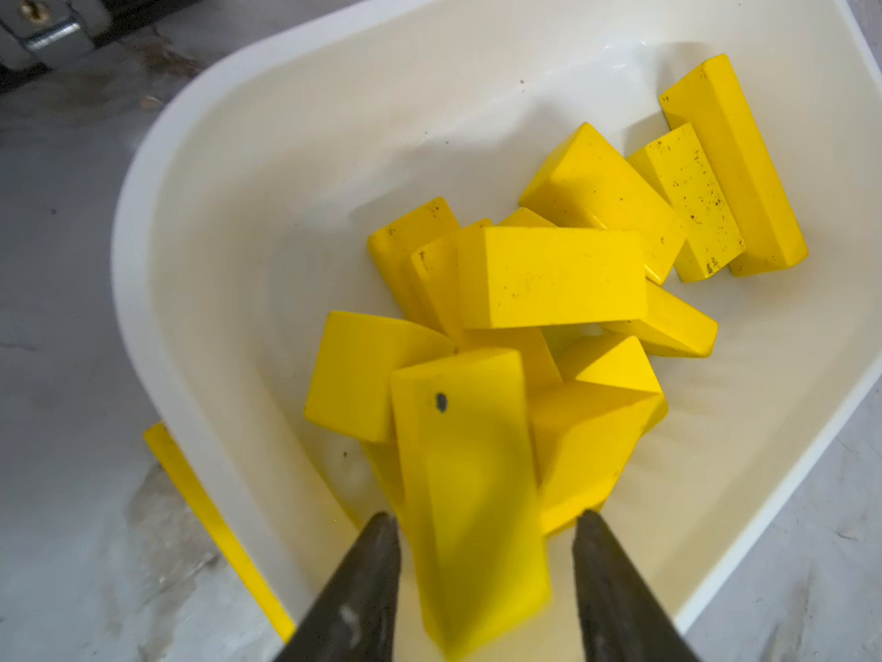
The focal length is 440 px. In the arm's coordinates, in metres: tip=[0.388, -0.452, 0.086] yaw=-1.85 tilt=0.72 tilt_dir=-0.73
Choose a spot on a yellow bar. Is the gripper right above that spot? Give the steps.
Yellow bar: at (469, 488)
Spot straight below the gripper: (482, 527)
Error right in the picture ~ -0.002 m
Error up in the picture ~ 0.009 m
Picture right, in the arm's axes = (cos(yaw), sin(yaw)) = (cos(-1.85), sin(-1.85)) = (-0.276, -0.961)
Picture up, in the arm's axes = (-sin(yaw), cos(yaw)) = (0.961, -0.276)
Move = error right * picture right + error up * picture up = -0.002 * (-0.276, -0.961) + 0.009 * (0.961, -0.276) = (0.009, -0.001) m
Target = tip + move = (0.388, -0.452) + (0.009, -0.001) = (0.397, -0.453) m
Distance to move = sqrt(0.009**2 + (-0.001)**2) = 0.009 m
Lined up (within 0.02 m)? 0.009 < 0.02, so yes
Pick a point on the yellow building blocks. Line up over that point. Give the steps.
Yellow building blocks: at (551, 275)
Spot straight below the gripper: (482, 527)
Error right in the picture ~ 0.022 m
Error up in the picture ~ 0.056 m
Picture right, in the arm's axes = (cos(yaw), sin(yaw)) = (cos(-1.85), sin(-1.85)) = (-0.276, -0.961)
Picture up, in the arm's axes = (-sin(yaw), cos(yaw)) = (0.961, -0.276)
Move = error right * picture right + error up * picture up = 0.022 * (-0.276, -0.961) + 0.056 * (0.961, -0.276) = (0.048, -0.037) m
Target = tip + move = (0.388, -0.452) + (0.048, -0.037) = (0.436, -0.489) m
Distance to move = sqrt(0.048**2 + (-0.037)**2) = 0.061 m
Already lined up (within 0.02 m)? 0.061 >= 0.02, so no
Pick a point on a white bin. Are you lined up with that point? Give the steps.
White bin: at (287, 159)
Spot straight below the gripper: (482, 527)
Error right in the picture ~ -0.047 m
Error up in the picture ~ 0.088 m
Picture right, in the arm's axes = (cos(yaw), sin(yaw)) = (cos(-1.85), sin(-1.85)) = (-0.276, -0.961)
Picture up, in the arm's axes = (-sin(yaw), cos(yaw)) = (0.961, -0.276)
Move = error right * picture right + error up * picture up = -0.047 * (-0.276, -0.961) + 0.088 * (0.961, -0.276) = (0.098, 0.021) m
Target = tip + move = (0.388, -0.452) + (0.098, 0.021) = (0.486, -0.431) m
Distance to move = sqrt(0.098**2 + 0.021**2) = 0.100 m
Lined up (within 0.02 m)? 0.100 >= 0.02, so no
